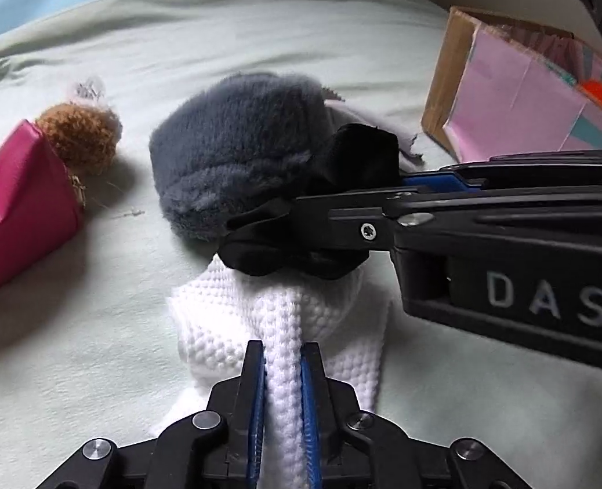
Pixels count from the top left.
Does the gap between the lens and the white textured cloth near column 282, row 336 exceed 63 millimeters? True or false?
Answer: true
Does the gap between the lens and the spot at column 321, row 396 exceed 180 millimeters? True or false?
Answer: false
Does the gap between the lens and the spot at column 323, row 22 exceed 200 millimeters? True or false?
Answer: true
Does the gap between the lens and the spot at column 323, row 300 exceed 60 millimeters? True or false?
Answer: true
